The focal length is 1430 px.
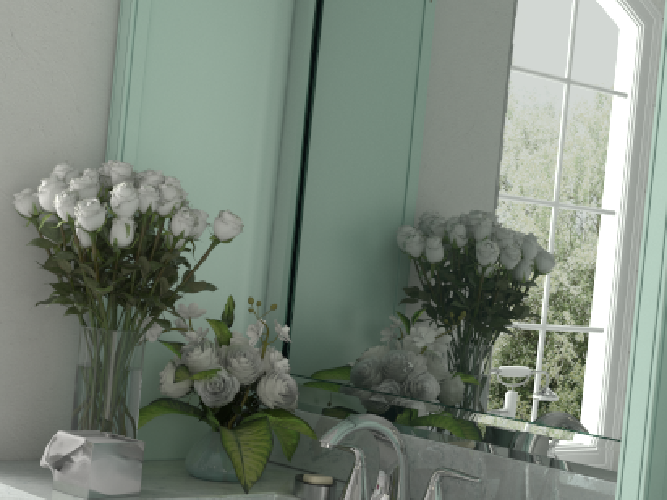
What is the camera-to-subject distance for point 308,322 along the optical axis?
3.33 metres

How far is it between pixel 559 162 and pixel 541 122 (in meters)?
0.10

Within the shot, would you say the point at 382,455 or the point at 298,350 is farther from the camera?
the point at 298,350

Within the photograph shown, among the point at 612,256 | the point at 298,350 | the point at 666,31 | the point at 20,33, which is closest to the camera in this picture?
the point at 666,31

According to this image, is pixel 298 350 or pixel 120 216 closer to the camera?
pixel 120 216

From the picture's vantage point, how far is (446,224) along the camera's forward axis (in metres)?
3.00

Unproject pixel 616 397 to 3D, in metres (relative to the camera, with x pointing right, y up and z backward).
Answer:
(0.52, -0.27, -2.61)

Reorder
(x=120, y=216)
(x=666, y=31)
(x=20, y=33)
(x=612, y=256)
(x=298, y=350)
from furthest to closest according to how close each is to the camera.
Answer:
(x=298, y=350) > (x=20, y=33) > (x=120, y=216) > (x=612, y=256) > (x=666, y=31)

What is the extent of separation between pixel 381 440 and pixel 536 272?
17.6 inches

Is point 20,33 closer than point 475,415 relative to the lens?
No

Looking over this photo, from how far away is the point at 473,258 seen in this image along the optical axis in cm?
293

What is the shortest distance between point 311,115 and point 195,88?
0.28 m

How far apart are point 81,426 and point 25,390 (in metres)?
0.25

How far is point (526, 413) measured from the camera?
2782mm

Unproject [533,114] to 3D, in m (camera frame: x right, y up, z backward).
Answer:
(0.40, 0.27, -2.83)

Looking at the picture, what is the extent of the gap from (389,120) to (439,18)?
0.83ft

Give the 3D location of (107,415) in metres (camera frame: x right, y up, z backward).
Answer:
(-0.44, -0.33, -2.93)

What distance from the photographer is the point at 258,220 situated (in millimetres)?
3407

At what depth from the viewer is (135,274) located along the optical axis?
2.92 metres

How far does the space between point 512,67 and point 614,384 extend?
0.69 metres

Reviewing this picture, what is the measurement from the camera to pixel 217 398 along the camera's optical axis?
9.77 feet

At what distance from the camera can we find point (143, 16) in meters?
3.18

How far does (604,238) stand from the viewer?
8.74 ft
